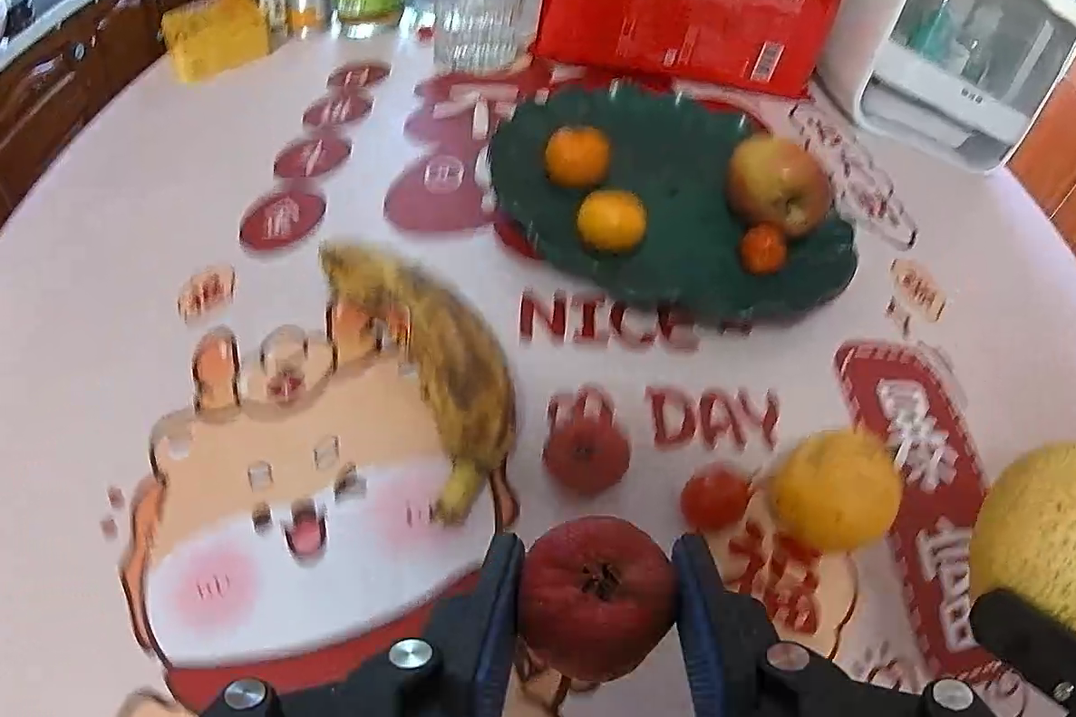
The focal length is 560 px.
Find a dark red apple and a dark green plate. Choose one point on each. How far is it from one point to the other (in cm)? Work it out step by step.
Dark red apple: pixel (600, 587), depth ≈ 10.3 cm
Dark green plate: pixel (671, 141), depth ≈ 37.6 cm
Difference across the image ≈ 24.0 cm
Depth difference = 37.6 - 10.3 = 27.3 cm
Straight-line distance = √(difference across the image² + depth difference²) = √(24.0² + 27.3²) = 36.3 cm
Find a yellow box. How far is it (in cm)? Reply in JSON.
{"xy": [212, 35], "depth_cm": 34.8}
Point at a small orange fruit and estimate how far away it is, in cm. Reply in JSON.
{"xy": [580, 153], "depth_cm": 30.9}
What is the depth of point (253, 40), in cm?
38.2
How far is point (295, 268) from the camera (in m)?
0.268
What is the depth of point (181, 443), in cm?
20.5
